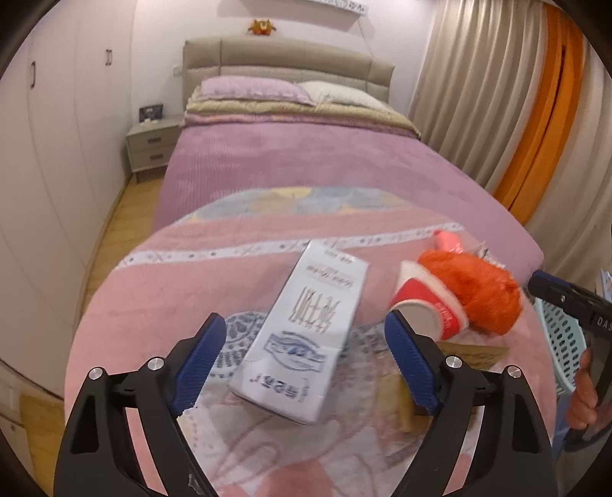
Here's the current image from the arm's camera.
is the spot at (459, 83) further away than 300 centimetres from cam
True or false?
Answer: false
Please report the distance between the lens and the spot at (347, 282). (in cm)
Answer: around 17.3 centimetres
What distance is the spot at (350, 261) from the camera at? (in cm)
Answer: around 18.5 centimetres
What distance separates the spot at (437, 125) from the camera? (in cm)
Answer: around 184.3 centimetres
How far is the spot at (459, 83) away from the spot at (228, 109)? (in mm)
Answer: around 2049 millimetres
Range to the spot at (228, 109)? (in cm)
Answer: around 107.9 centimetres
